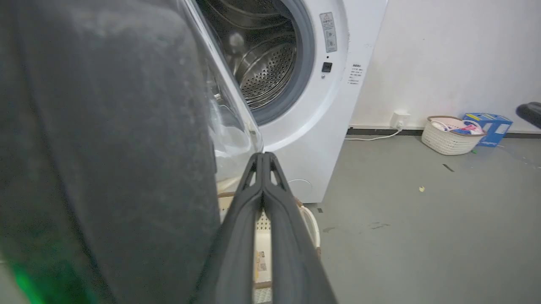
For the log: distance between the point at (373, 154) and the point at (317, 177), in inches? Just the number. 23.3
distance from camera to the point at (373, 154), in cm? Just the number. 108.4
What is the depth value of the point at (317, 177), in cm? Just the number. 65.4
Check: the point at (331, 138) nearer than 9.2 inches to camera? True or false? false
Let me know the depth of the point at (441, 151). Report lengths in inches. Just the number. 45.2
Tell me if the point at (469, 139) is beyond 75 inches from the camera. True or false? false
